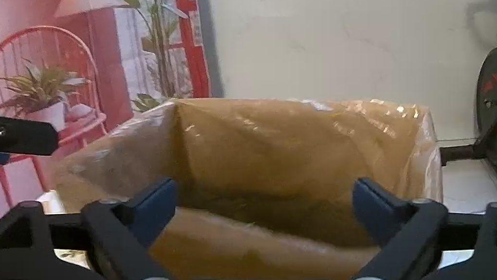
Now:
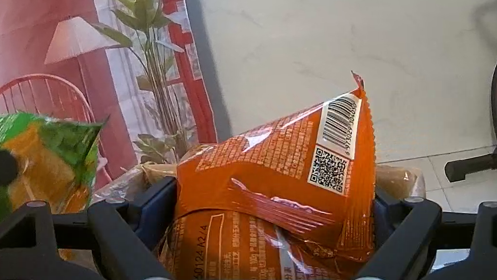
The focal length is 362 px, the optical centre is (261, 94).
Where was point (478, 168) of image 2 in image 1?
[458, 157]
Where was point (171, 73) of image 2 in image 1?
[174, 38]
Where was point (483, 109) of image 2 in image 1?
[467, 102]
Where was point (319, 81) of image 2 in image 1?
[313, 59]
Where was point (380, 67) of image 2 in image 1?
[373, 51]
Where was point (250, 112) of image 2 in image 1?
[244, 83]
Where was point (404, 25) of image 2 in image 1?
[400, 14]
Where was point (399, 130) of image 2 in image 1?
hidden
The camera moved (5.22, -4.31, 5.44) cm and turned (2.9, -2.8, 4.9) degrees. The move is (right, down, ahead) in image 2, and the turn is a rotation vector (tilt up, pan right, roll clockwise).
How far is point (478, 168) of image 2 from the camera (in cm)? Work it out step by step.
Same point in image 1: (458, 157)
Lens distortion: too large to triangulate
Depth ~ 132.7 cm
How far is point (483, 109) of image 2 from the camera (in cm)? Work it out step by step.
Same point in image 1: (467, 102)
Lens distortion: too large to triangulate
Depth ~ 144.0 cm
